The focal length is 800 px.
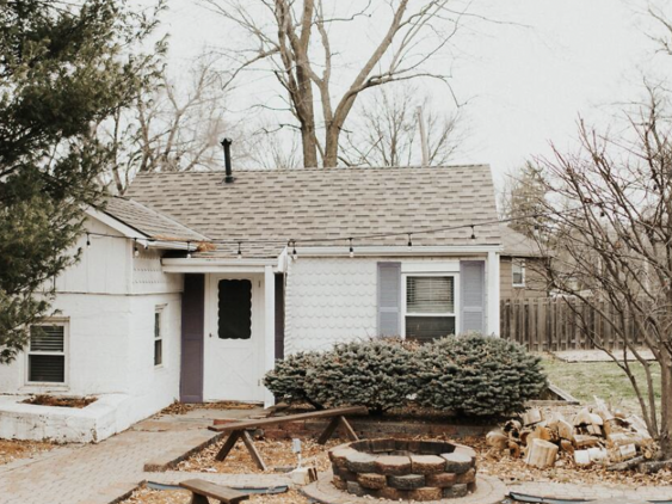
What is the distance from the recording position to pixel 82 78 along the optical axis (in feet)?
31.4

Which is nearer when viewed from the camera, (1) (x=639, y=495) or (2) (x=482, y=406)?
(1) (x=639, y=495)

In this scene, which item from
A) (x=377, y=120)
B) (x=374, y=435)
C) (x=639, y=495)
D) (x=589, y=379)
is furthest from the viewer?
(x=377, y=120)

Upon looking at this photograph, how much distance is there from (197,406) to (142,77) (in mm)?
6007

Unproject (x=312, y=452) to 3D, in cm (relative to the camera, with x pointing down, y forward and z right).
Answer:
(266, 1069, -32)

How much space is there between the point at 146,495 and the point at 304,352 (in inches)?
199

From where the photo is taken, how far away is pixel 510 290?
99.5 ft

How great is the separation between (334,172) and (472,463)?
9.48 metres

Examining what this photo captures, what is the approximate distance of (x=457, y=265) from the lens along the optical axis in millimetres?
13872

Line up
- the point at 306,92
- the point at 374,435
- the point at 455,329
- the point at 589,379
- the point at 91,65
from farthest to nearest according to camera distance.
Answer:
the point at 306,92, the point at 589,379, the point at 455,329, the point at 374,435, the point at 91,65

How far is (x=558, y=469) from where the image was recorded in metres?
9.38

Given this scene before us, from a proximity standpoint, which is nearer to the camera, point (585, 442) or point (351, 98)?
point (585, 442)

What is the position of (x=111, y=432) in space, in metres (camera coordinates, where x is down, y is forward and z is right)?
(2.55, 11.18, -3.16)

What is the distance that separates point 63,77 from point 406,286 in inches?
269

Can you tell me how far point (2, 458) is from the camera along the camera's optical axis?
9695 millimetres

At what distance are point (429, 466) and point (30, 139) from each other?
635 cm

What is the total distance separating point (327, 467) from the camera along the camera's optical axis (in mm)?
9555

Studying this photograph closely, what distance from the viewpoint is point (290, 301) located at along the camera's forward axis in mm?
13907

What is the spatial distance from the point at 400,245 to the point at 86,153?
5701 millimetres

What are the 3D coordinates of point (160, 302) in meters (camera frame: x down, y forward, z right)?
(0.85, 13.28, -2.93)

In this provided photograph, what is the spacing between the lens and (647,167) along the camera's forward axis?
437 inches

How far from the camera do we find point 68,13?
1028 cm

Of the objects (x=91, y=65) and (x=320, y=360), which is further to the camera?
(x=320, y=360)
